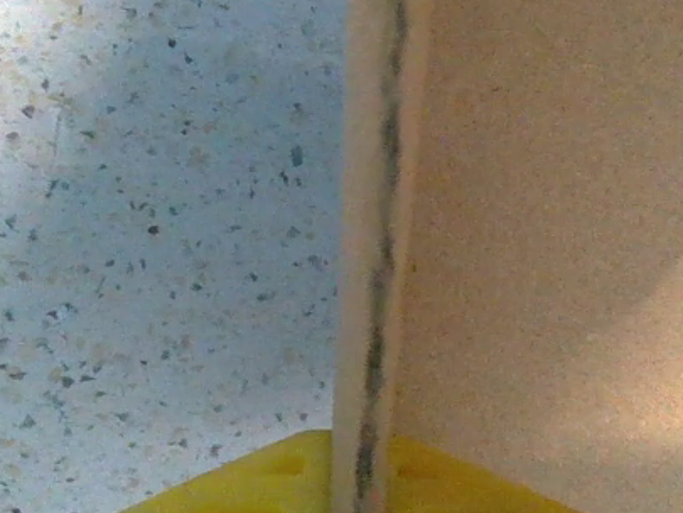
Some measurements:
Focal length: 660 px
Prompt: The surface at (225, 29) is how far from the broad panel at pixel (614, 166)? A rough figure will do.
Response: ~10 cm

Prompt: Quick one: depth of the surface at (225, 29)? A rough figure will do.
Response: Roughly 16 cm from the viewpoint.

Prompt: Is it the case that the surface at (606, 32) lies farther from the camera than the surface at (425, 480)?
Response: Yes

Prompt: Please report the distance between the lens and the broad panel at pixel (614, 166). A rough figure will do.
Response: I'd estimate 11 cm.

Prompt: Distance of the surface at (304, 468) from the lens? A rough figure will do.
Response: Maybe 8 cm.

